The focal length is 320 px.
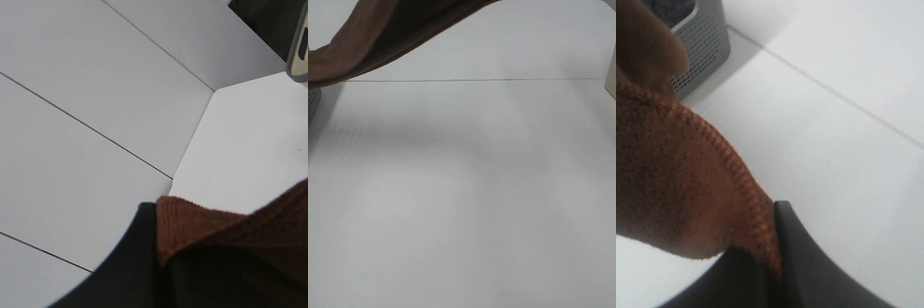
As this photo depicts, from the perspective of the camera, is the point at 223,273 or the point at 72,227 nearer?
the point at 223,273

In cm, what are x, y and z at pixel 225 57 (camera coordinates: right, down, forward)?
(31.2, -42.0, 139.0)

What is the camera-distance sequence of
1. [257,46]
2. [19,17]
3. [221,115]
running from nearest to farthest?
[19,17] → [221,115] → [257,46]

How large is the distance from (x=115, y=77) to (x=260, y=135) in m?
0.533

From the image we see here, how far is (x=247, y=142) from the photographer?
3.221ft

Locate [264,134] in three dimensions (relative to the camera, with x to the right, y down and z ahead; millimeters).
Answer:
(321, -56, 931)

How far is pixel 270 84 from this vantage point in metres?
1.033

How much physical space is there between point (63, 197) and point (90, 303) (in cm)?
103.2

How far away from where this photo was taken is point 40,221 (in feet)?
3.331

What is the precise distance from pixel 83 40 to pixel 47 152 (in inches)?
15.25

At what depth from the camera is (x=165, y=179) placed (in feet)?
4.043

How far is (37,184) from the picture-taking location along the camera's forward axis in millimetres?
1009

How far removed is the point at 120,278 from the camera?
72 mm

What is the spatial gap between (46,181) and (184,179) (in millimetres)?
472

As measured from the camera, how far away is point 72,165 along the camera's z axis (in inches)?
41.81

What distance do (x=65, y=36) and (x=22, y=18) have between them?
132 mm

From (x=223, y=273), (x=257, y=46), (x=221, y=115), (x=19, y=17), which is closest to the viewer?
(x=223, y=273)

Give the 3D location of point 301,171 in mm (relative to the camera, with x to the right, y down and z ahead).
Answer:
(344, 40, 761)

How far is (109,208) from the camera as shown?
1.124 m

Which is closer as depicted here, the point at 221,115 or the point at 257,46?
the point at 221,115

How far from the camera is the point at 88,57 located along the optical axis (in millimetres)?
1081

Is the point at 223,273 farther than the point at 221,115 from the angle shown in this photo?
No

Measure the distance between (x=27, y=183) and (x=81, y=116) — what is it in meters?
0.268
